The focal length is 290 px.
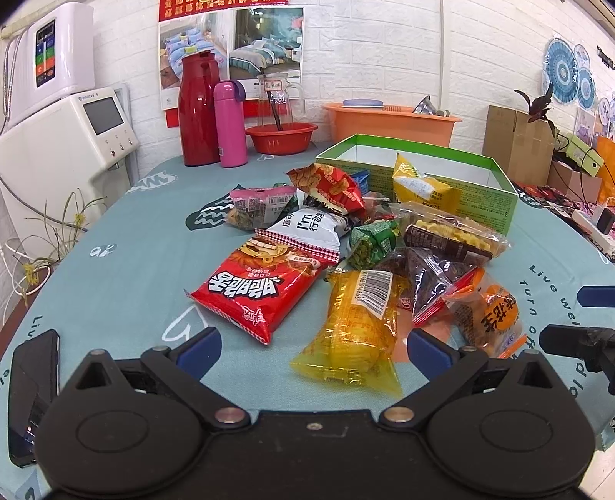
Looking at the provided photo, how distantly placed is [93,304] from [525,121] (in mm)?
1096

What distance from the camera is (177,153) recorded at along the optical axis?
720 mm

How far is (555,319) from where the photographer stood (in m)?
0.204

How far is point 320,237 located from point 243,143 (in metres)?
0.412

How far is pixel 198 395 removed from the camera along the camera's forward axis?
65 millimetres

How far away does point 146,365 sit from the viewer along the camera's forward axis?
0.254 ft

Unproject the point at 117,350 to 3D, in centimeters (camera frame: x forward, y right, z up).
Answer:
(19.1, -16.6, -7.3)

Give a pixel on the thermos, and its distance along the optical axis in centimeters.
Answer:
(198, 111), 55.9 centimeters

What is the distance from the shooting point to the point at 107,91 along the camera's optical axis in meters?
0.514

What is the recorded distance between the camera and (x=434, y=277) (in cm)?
21.0

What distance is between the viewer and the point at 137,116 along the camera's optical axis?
2.062 feet

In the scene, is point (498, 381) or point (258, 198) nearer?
point (498, 381)

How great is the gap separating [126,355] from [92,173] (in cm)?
55.3

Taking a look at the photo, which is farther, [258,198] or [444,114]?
[444,114]

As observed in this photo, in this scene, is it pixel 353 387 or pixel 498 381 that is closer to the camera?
pixel 498 381

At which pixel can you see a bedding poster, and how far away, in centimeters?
(230, 38), 54.9 centimeters

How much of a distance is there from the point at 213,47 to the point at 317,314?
0.736 meters

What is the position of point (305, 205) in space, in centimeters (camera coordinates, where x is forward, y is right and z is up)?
(30.8, -1.0, 6.3)

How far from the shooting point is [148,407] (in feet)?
0.177
